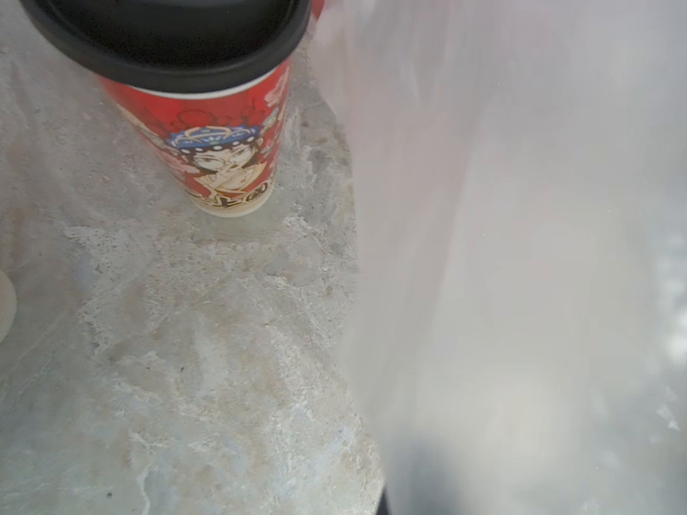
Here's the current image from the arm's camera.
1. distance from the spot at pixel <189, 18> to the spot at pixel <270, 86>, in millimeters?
The segment joining the spot at pixel <189, 18> and the spot at pixel <270, 86> has a length of 41 millimeters.
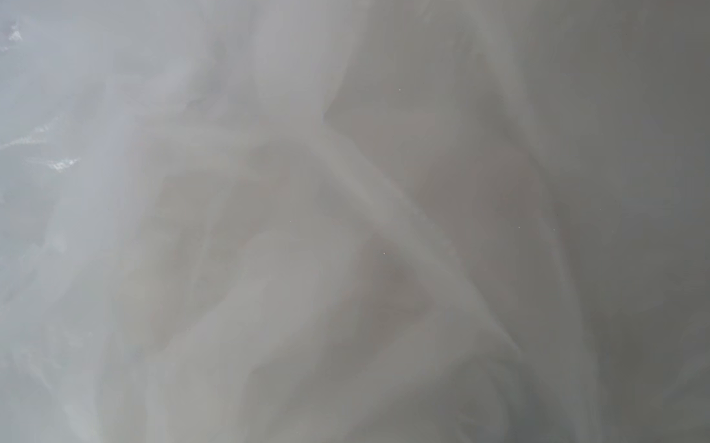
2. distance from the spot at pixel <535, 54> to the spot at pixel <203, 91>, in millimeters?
The segment joining the spot at pixel <535, 54> and the spot at pixel <203, 91> has a length of 124 millimeters.
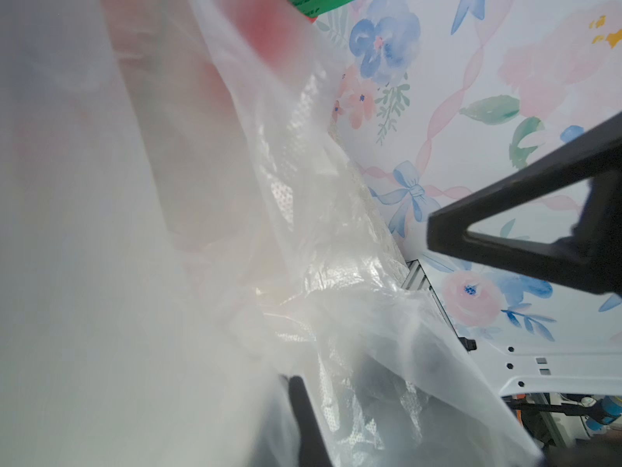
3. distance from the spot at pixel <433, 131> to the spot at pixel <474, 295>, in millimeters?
The segment joining the spot at pixel <433, 131> and the spot at pixel <474, 295> has a length of 371 millimeters.
